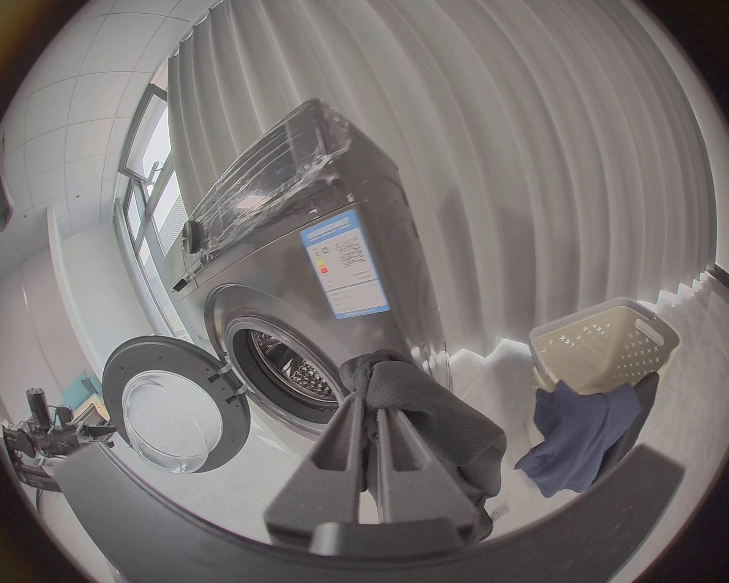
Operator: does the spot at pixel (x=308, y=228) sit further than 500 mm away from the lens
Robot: no
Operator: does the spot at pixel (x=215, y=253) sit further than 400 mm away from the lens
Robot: no
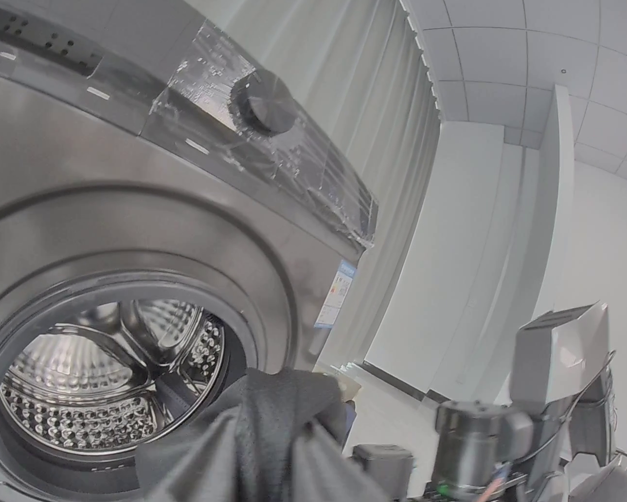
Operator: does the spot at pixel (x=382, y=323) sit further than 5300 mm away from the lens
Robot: no
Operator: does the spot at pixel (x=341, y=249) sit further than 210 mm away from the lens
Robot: yes
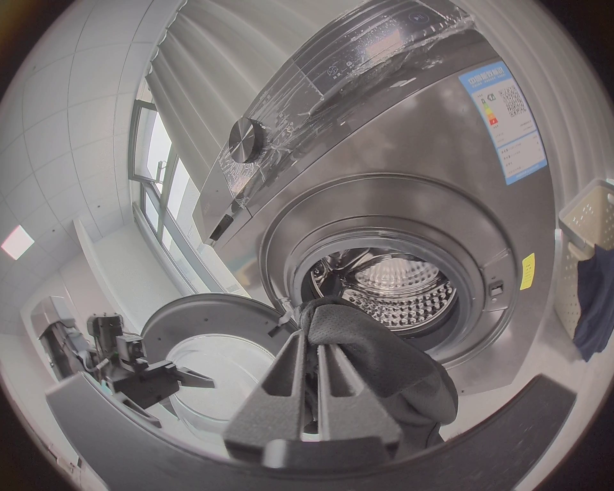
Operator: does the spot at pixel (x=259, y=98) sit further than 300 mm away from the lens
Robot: no
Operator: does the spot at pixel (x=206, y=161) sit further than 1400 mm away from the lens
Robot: no
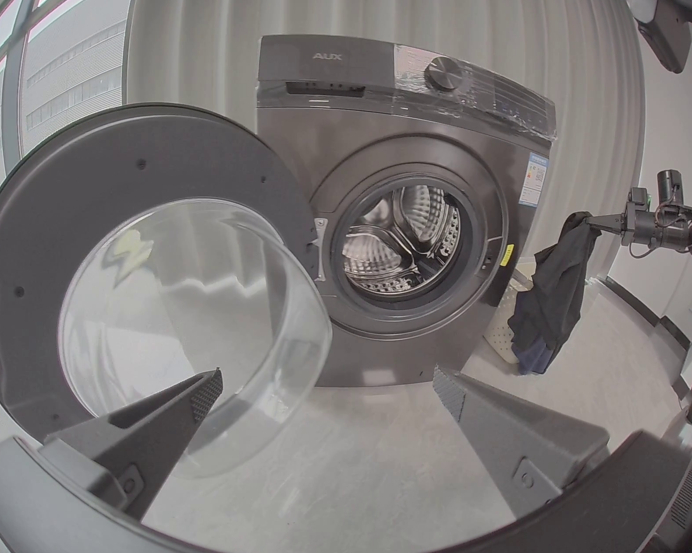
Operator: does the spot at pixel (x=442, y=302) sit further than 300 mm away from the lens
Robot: yes
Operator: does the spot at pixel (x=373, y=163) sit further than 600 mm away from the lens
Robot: no
